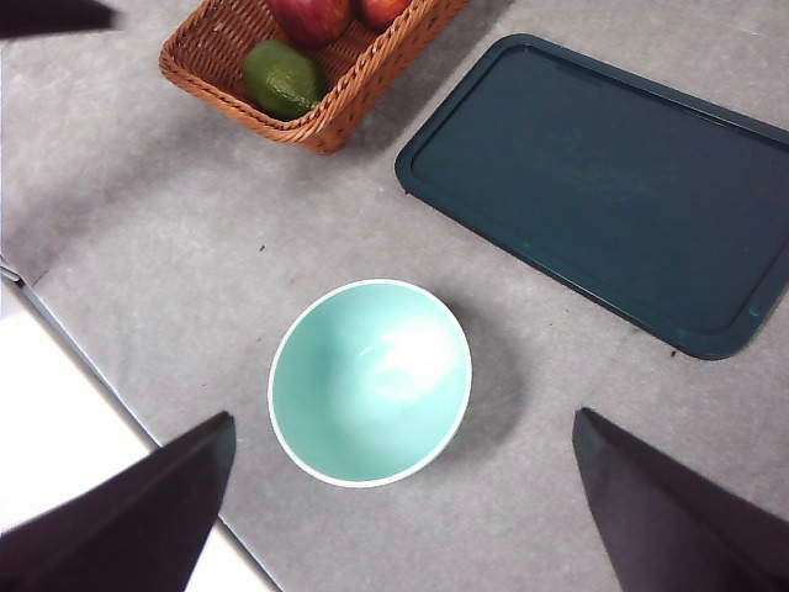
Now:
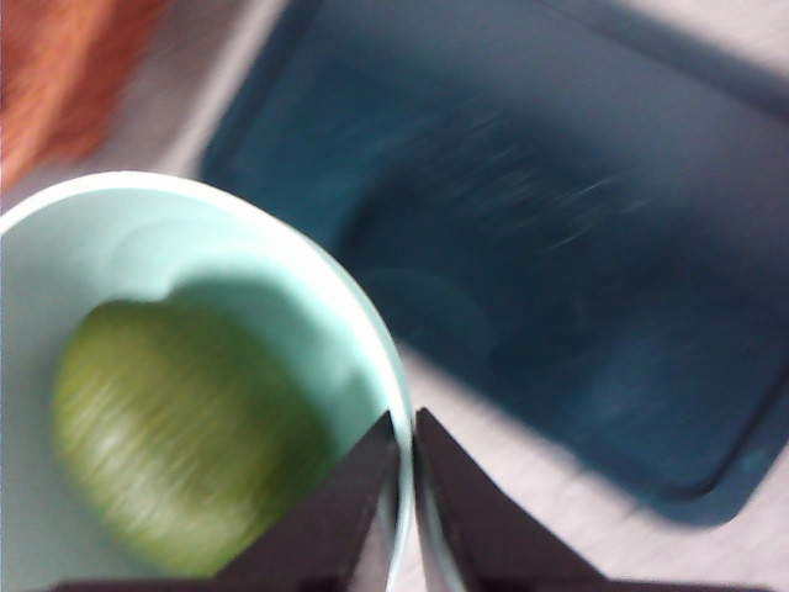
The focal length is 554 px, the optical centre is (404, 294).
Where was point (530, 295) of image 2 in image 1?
[607, 220]
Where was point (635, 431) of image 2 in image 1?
[676, 294]
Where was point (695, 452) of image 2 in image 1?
[716, 306]
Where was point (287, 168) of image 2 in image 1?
[459, 155]
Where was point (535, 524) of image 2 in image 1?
on the gripper
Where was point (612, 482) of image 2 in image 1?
[661, 325]
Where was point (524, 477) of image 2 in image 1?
[601, 327]
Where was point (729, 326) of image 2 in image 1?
[733, 235]
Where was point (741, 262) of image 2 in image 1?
[738, 201]
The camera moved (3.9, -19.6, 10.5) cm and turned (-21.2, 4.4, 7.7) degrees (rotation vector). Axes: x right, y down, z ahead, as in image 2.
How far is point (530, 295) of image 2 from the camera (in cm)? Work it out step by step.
Same point in image 1: (607, 220)
Lens distortion: small
With the camera's turn undone = (607, 220) rotated by (21.2, -4.4, -7.7) degrees = (556, -33)
Parallax in y = -33 − 295 = -328 px
Pixels from centre = -33 − 294 = -327 px
Depth = (focal length × move down − pixels from centre × move ahead) / parallax = (554 × (-19.6) − (-327) × 10.5) / (-328) = (-10858.4 − (-3433.5)) / (-328) = -7424.9 / (-328) = 22.6 cm
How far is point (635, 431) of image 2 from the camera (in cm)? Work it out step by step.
Same point in image 1: (676, 294)
Lens distortion: small
With the camera's turn undone = (676, 294) rotated by (21.2, -4.4, -7.7) degrees = (628, 47)
Parallax in y = 47 − 431 = -384 px
Pixels from centre = 47 − 294 = -247 px
Depth = (focal length × move down − pixels from centre × move ahead) / parallax = (554 × (-19.6) − (-247) × 10.5) / (-384) = (-10858.4 − (-2593.5)) / (-384) = -8264.9 / (-384) = 21.5 cm
